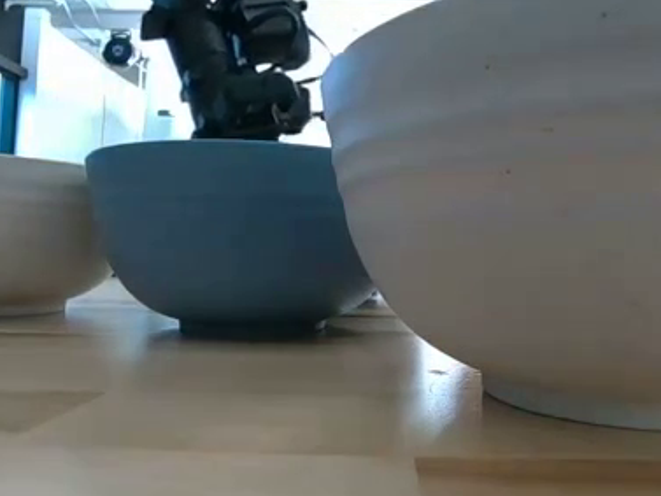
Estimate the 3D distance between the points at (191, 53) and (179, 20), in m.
0.035
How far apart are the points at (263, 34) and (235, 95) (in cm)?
13.7
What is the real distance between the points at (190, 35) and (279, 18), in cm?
9.0
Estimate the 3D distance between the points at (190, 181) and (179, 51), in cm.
12.5
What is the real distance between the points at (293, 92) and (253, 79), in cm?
3.3
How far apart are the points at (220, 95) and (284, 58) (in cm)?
15.0
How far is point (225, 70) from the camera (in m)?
0.512
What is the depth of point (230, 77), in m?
0.440
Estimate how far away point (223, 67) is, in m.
0.512
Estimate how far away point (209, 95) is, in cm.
50.2
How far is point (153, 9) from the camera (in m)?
0.514
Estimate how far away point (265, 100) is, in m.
0.448
